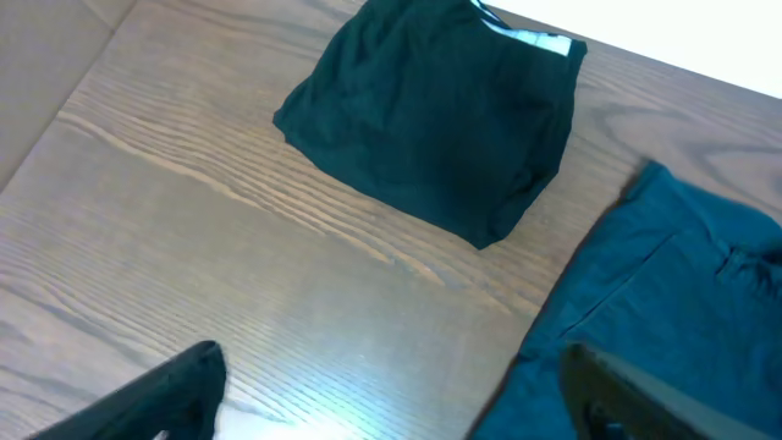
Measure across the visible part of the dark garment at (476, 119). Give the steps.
Physical span ≈ 28.2 cm
Edges: (327, 48), (560, 159)
Apparent span = sqrt((560 - 327)^2 + (159 - 48)^2) = 258 px
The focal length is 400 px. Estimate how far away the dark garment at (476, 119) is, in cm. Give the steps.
Depth = focal length * physical span / apparent span = 400 * 28.2 / 258 = 43.7 cm
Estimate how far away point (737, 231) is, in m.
0.41
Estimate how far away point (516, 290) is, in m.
0.41
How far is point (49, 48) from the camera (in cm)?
45.2
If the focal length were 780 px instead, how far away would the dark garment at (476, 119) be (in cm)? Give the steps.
Depth = focal length * physical span / apparent span = 780 * 28.2 / 258 = 85.3 cm
